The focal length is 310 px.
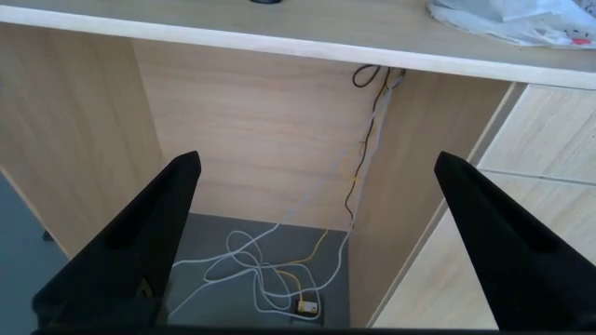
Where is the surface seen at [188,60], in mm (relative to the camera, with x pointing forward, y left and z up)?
(843, 307, 315)

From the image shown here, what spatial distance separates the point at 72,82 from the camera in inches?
25.41

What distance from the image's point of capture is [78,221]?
0.728 m

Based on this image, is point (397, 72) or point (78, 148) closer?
point (78, 148)

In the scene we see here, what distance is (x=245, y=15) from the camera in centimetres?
38.4

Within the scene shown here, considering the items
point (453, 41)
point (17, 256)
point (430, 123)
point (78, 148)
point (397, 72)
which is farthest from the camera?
point (17, 256)

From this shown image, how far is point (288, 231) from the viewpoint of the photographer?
125.3 centimetres

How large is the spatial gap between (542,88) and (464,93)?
0.133m

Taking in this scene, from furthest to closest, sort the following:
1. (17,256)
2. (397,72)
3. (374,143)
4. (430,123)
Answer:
(17,256), (374,143), (397,72), (430,123)

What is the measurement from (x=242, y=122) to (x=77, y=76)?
0.434 metres

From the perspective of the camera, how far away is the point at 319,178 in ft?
3.616

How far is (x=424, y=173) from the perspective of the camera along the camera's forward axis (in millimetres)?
585

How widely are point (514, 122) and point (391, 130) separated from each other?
18.07 inches

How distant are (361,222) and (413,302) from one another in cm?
38.1

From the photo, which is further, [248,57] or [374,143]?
[374,143]

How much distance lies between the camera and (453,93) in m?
0.506

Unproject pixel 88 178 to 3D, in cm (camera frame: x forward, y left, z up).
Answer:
(73.6, 51.0, -1.0)

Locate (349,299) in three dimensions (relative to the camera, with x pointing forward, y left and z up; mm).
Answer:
(1093, -177, -445)

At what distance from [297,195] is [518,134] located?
2.789 ft

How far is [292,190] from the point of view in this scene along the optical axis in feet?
3.791

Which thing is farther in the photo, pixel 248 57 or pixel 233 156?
pixel 233 156

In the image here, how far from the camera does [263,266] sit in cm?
114.9

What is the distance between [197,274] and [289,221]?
1.320 ft
